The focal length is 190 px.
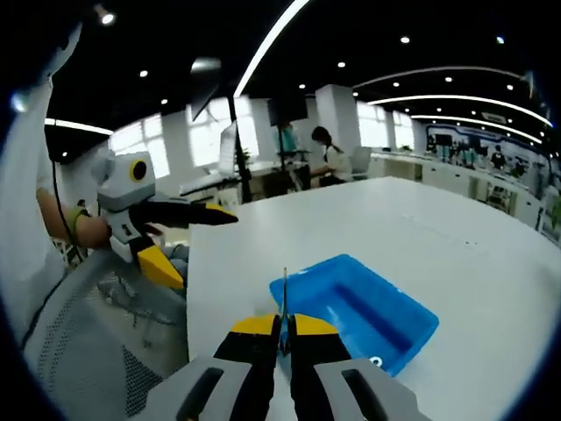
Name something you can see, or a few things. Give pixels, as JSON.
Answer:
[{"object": "tweezers", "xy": [285, 306]}]

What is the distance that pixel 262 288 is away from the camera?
0.925 feet

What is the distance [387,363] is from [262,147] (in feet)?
14.387

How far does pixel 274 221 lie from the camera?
21.25 inches

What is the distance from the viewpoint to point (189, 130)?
3.302 m

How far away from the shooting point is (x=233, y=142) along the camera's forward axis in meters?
0.731

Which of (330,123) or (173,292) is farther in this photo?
(330,123)

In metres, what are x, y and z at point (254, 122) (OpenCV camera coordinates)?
(-0.657, -2.352, 3.780)

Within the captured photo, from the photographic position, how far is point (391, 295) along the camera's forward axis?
0.577 feet

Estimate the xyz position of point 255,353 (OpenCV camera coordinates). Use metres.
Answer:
(-0.011, 0.051, 0.060)

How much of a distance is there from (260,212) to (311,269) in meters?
0.416

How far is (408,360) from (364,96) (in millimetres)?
5589

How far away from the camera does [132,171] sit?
0.502 ft

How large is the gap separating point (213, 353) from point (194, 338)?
3.8 centimetres

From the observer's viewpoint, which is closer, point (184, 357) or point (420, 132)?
point (184, 357)

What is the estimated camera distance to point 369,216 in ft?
1.638

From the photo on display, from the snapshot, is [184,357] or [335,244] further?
[335,244]

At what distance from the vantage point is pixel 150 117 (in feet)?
9.220
